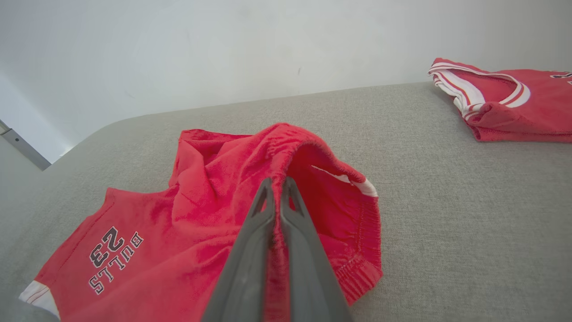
The image puts the point at (405,209) at a depth of 19.1 cm.
Relative to the camera, the point at (127,250) sits at a depth of 22.2 cm.
The range from the camera to the point at (177,273) is 18.1 cm.
The distance of the point at (405,209) from the point at (153,104) is about 80.8 cm.
The actual distance between the point at (121,70) and the point at (100,196) is close to 56.0 cm.
